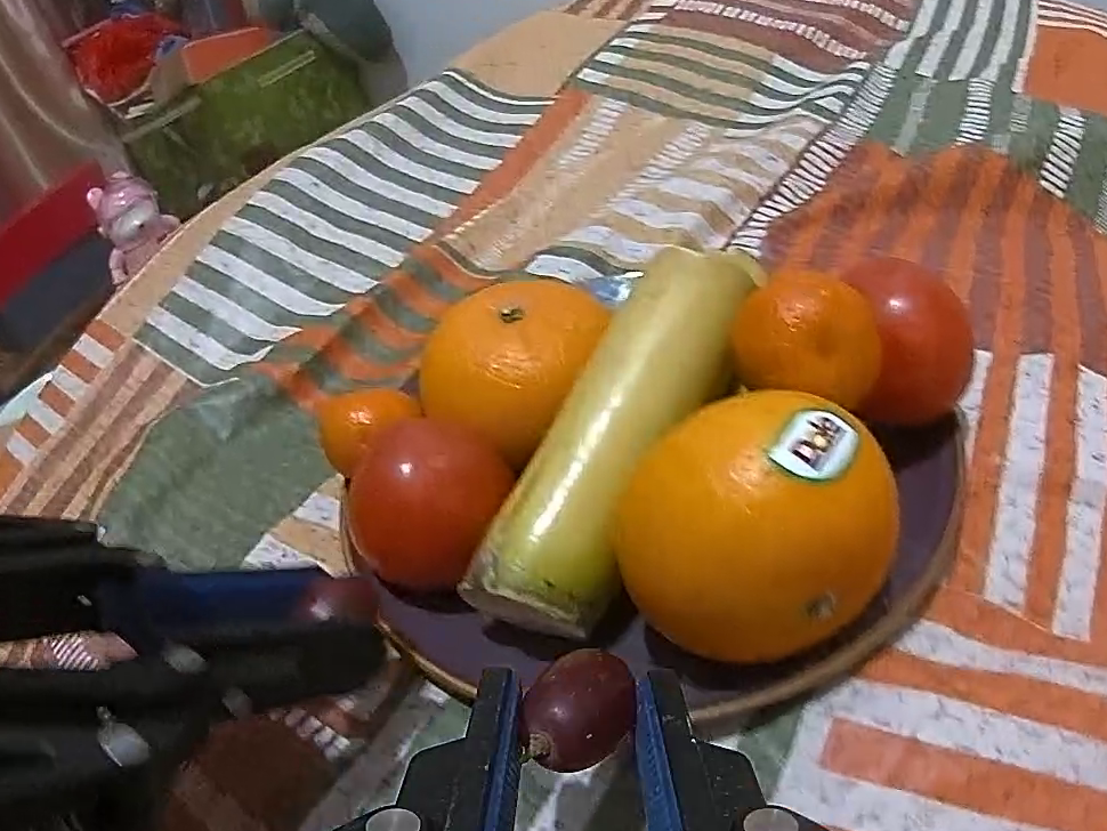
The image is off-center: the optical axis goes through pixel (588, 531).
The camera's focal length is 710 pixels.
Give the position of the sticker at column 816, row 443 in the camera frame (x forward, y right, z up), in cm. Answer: (12.5, 4.5, 1.5)
